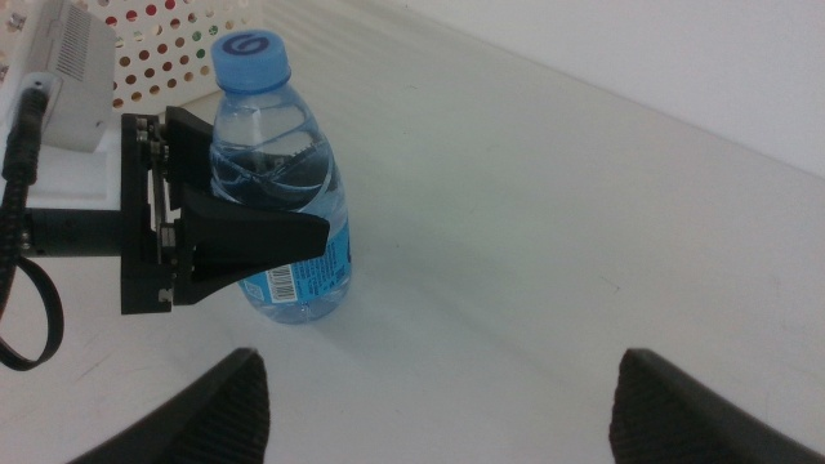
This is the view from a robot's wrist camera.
in-plane offset from the gripper's centerline to the bottle at pixel 271,154 ... left: 7.1 cm, up: 1.4 cm
the label at pixel 297,282 distance along gripper axis ... 18.8 cm
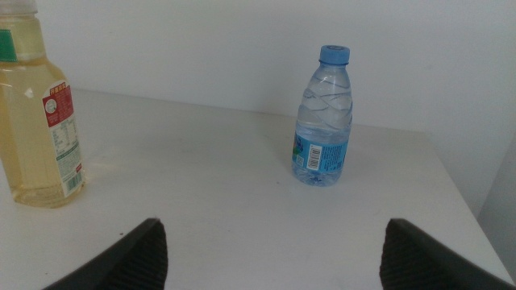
in-plane offset from the gripper's centerline to the blue cap at pixel 334,52 ... right: 7.2 cm, up: 3.3 cm
the blue cap at pixel 334,52 distance along gripper axis ... 28.9 cm
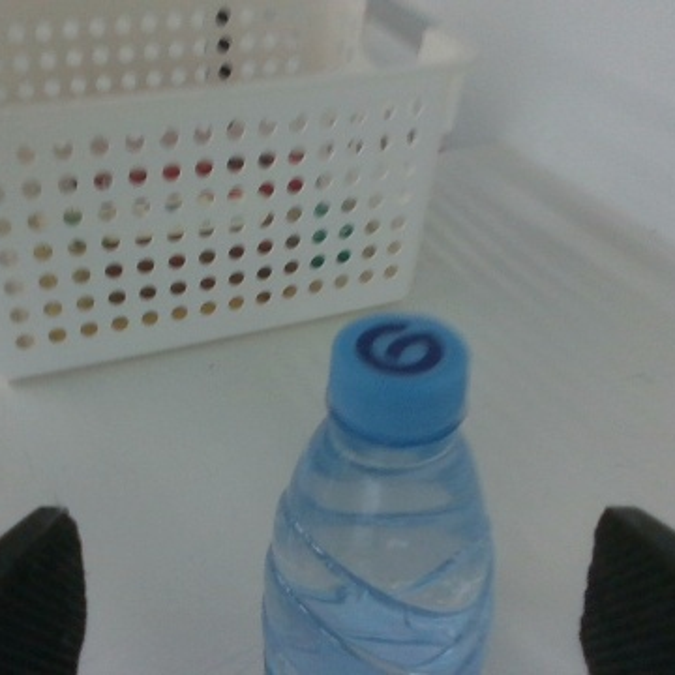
in-plane offset from the gripper's centerline to the bottle at pixel 377,584 ... right: 1.4 cm, down: 5.2 cm
the bottle at pixel 377,584 distance along gripper axis ... 6.9 cm
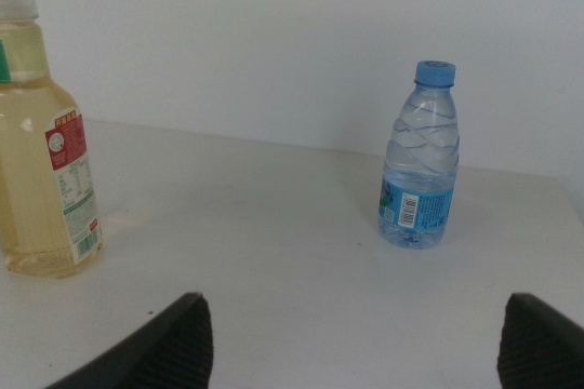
in-plane offset from the gripper's centerline to the blue cap at pixel 434,71 ... right: 7.1 cm, up: 3.2 cm
the blue cap at pixel 434,71 distance along gripper axis ... 29.1 cm
